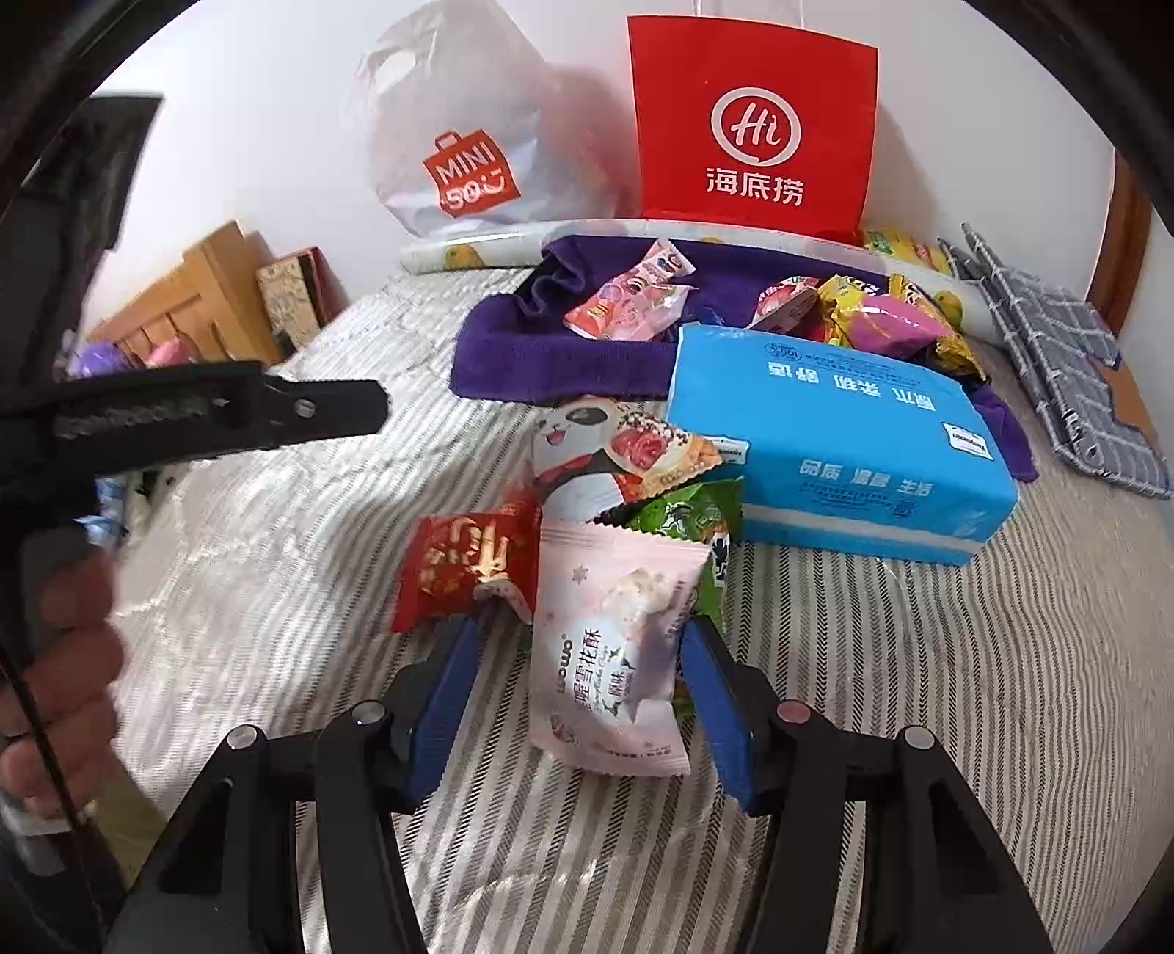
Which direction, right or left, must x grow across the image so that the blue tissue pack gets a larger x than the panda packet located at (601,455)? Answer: right
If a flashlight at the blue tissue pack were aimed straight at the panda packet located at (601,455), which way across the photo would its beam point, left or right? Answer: left
